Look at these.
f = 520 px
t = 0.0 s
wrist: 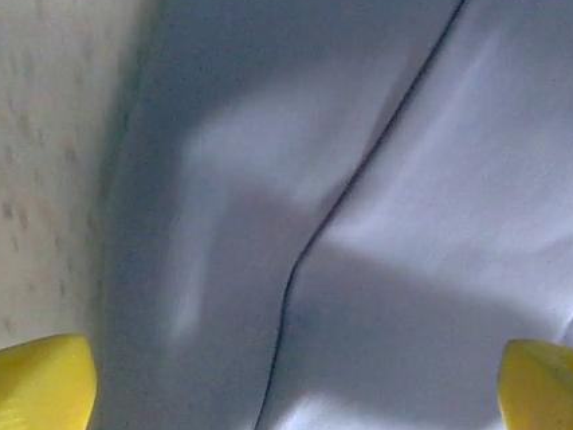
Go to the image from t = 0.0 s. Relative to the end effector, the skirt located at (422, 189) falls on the right.
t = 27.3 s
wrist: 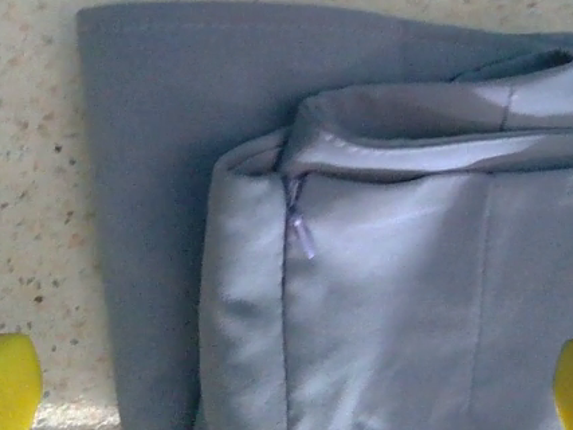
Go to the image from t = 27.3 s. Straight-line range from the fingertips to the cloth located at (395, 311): 8.9 cm.
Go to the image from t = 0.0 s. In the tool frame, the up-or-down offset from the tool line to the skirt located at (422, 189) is 0.4 cm up.
